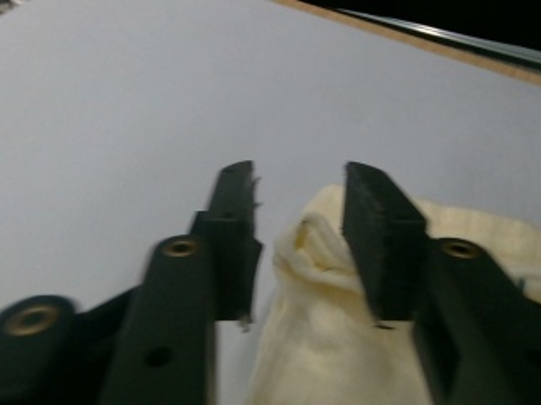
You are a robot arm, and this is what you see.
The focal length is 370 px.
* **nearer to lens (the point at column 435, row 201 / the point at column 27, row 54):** the point at column 435, row 201
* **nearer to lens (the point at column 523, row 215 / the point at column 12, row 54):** the point at column 523, row 215
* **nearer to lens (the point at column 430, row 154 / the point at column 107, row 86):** the point at column 430, row 154
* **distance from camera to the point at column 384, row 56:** 21.6 centimeters
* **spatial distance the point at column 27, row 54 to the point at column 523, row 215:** 29.0 centimeters
